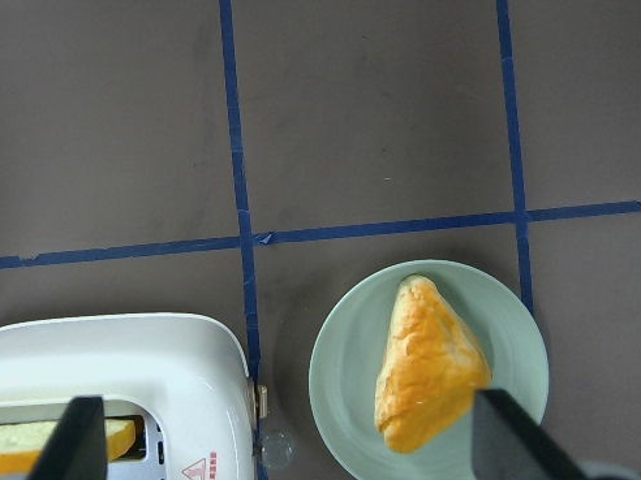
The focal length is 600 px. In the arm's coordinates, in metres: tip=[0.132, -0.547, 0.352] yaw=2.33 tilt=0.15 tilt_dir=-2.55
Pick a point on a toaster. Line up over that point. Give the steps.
Toaster: at (168, 372)
Going straight down, the gripper lands at: (246, 278)
Gap right in the picture ~ -0.051 m
Gap up in the picture ~ -0.040 m
Picture right, in the arm's axes = (cos(yaw), sin(yaw)) = (cos(2.33), sin(2.33)) = (-0.688, 0.725)
Picture up, in the arm's axes = (-sin(yaw), cos(yaw)) = (-0.725, -0.688)
Move = gap right * picture right + gap up * picture up = -0.051 * (-0.688, 0.725) + (-0.040) * (-0.725, -0.688) = (0.064, -0.009) m
New position = tip + move = (0.132, -0.547) + (0.064, -0.009) = (0.196, -0.556) m
Distance to move = sqrt(0.064**2 + (-0.009)**2) = 0.065 m
Lined up already (within 0.02 m)? 0.065 >= 0.02, so no
